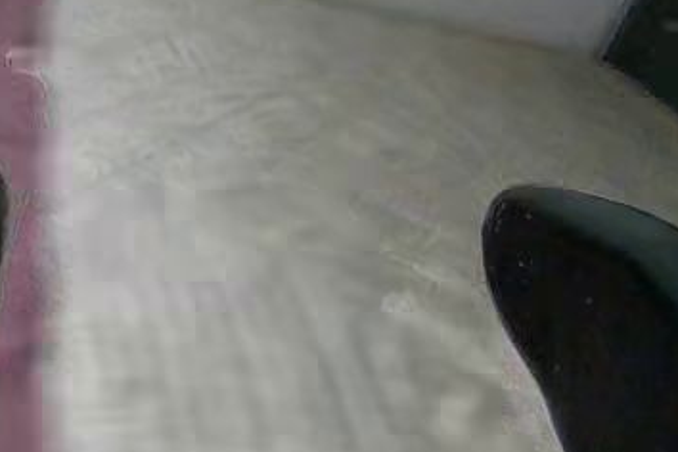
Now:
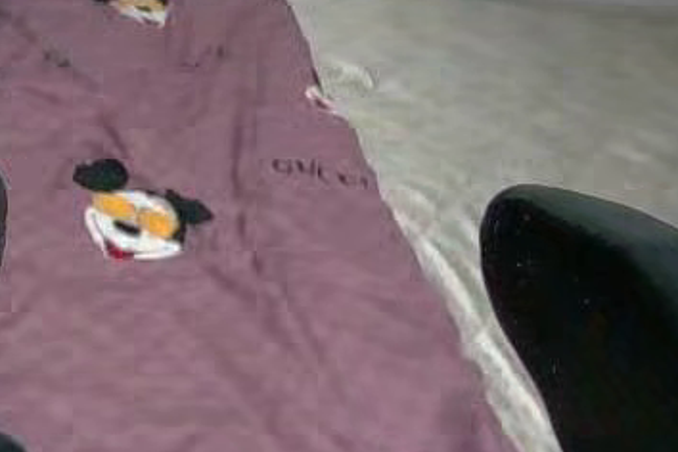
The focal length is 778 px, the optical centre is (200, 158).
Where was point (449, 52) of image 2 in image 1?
[210, 34]
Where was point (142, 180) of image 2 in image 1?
out of view
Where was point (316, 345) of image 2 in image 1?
out of view
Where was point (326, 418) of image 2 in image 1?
out of view
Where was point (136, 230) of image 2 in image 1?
out of view
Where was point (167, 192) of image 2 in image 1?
out of view
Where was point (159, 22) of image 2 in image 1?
out of view
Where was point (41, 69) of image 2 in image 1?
out of view
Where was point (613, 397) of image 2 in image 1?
on the gripper
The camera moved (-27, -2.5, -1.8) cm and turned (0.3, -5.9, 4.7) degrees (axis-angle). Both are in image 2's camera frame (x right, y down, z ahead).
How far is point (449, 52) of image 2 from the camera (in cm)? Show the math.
Match in image 1: (210, 34)
Lens distortion: small
Corrected for the turn = (210, 34) rotated by (-0.3, 5.9, -4.7) degrees = (280, 34)
Disparity in x = 280 - 449 = -169 px
Pixels from centre = 280 - 200 = 80 px
Depth = (focal length · move right - pixels from centre · move ahead) / disparity = (778 · (-27) - 80 · (-1.8)) / (-169) = (-21006 - (-144)) / (-169) = -20862 / (-169) = 123.4 cm
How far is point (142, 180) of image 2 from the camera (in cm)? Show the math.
Match in image 1: out of view, so can't triangulate
Depth ≈ 76.4 cm
